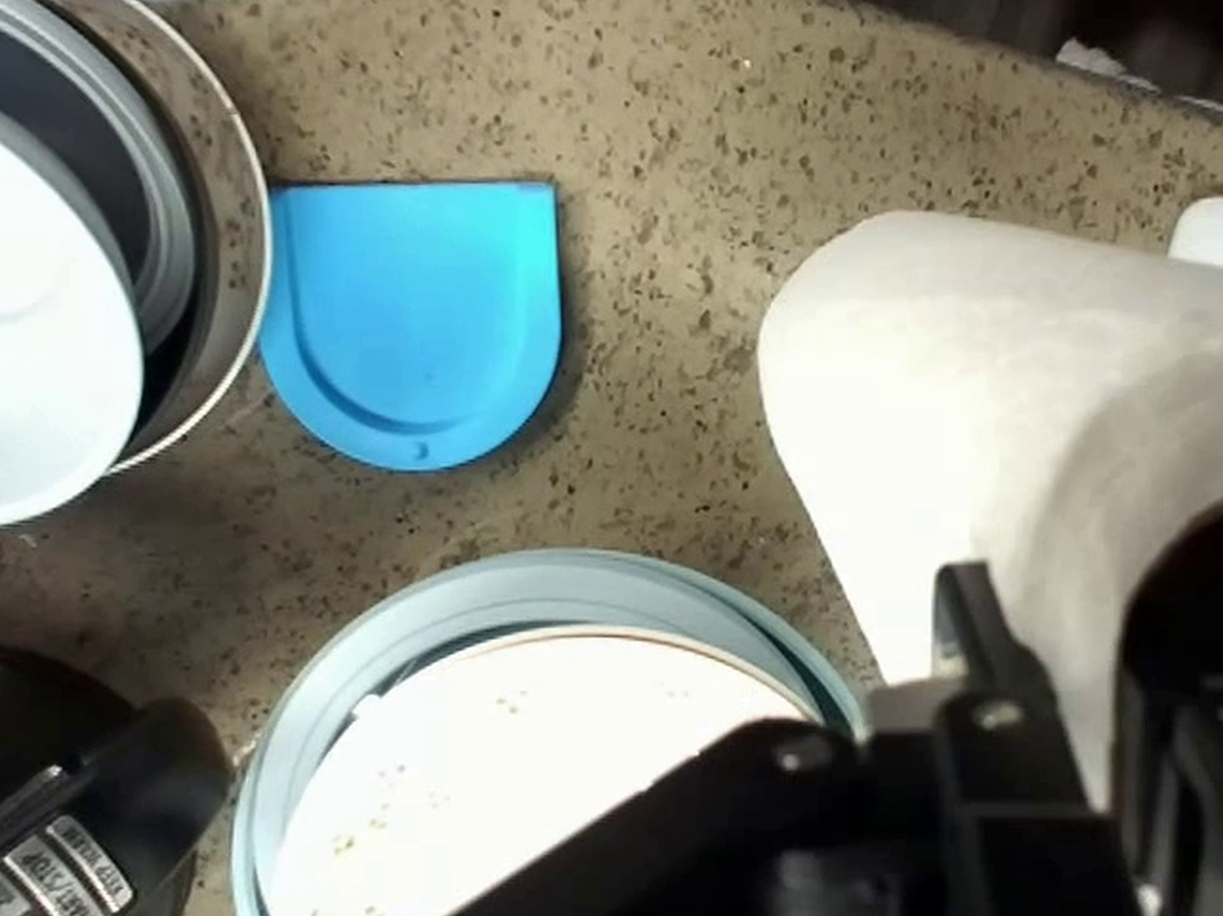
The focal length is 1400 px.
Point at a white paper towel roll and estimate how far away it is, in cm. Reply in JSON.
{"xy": [1036, 392], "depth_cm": 17.9}
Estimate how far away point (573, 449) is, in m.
0.527
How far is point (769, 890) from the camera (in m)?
0.110
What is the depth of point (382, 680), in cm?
42.0
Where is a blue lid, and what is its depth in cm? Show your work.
Position in the image: (416, 310)
Edges: (264, 327), (561, 327)
Span in pixels = 561 - 264 = 297 px
Physical span ≈ 10.5 cm
Depth = focal length * physical span / span in pixels = 1400 * 10.5 / 297 = 49.5 cm
